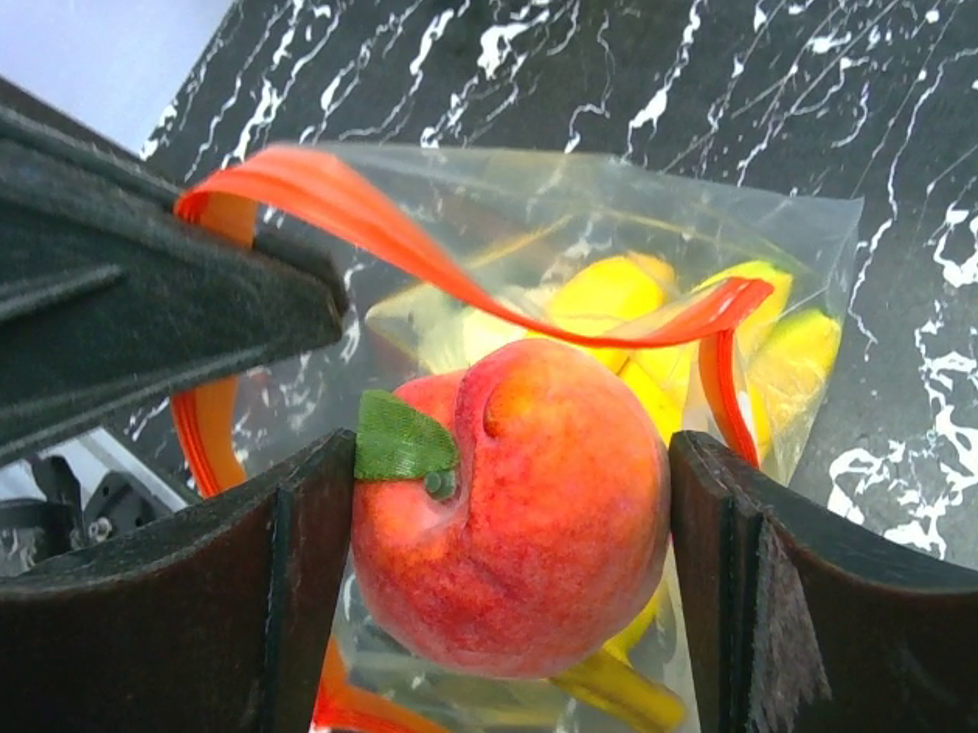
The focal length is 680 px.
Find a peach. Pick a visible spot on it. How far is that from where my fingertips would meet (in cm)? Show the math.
Where the fingertips would meet: pixel (516, 445), depth ≈ 14.9 cm
Peach: pixel (509, 570), depth ≈ 11.7 cm
Forward = object depth - fingertip depth = 11.7 - 14.9 = -3.2 cm
Right of the fingertips ≈ 0.1 cm
Down from the fingertips ≈ 1.8 cm
Distance = √(forward² + right² + down²) = √((-3.2)² + 0.1² + 1.8²) = 3.7 cm
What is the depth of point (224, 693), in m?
0.085
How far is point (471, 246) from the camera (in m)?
0.414
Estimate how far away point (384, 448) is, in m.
0.129
